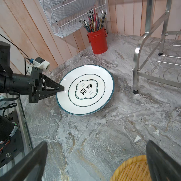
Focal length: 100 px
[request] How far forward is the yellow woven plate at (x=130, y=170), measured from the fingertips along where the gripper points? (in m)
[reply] 0.046 metres
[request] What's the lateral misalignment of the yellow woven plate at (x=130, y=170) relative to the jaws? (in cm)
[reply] Right: 6.9 centimetres
